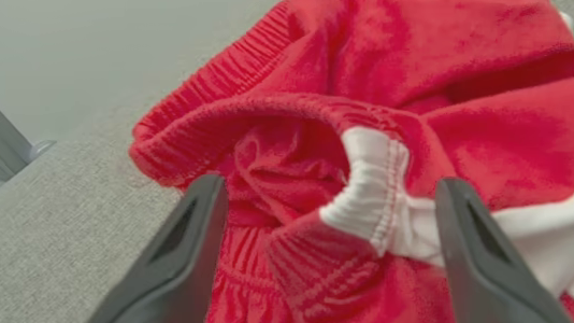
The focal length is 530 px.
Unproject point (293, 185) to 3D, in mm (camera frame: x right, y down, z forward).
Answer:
(2, 6, 137)

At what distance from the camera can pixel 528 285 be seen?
0.252ft

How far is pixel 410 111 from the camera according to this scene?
14.3 centimetres

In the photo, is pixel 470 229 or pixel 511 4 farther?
pixel 511 4

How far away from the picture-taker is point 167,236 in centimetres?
8.9

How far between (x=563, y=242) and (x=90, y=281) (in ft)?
0.62

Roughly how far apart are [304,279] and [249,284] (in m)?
0.03

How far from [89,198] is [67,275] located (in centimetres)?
5.0

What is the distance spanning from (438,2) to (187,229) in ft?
0.35

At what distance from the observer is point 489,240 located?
0.09m

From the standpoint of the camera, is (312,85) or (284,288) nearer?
(284,288)

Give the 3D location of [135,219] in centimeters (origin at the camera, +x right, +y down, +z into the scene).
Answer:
(-6.9, 2.6, 24.5)

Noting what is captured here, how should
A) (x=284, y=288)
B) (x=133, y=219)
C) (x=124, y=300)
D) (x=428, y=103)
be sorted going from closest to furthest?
(x=124, y=300)
(x=284, y=288)
(x=428, y=103)
(x=133, y=219)

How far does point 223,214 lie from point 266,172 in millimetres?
42

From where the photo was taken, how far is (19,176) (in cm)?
33.1

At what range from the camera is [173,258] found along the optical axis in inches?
3.26

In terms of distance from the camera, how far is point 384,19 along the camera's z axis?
0.16 m

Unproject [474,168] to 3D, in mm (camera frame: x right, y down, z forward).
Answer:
(43, 2, 118)

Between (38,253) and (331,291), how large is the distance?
7.64 inches

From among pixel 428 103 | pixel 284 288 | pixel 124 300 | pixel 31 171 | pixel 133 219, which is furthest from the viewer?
pixel 31 171

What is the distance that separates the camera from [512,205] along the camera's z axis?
106mm

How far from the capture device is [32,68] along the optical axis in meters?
0.61

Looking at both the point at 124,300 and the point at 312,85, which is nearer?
the point at 124,300
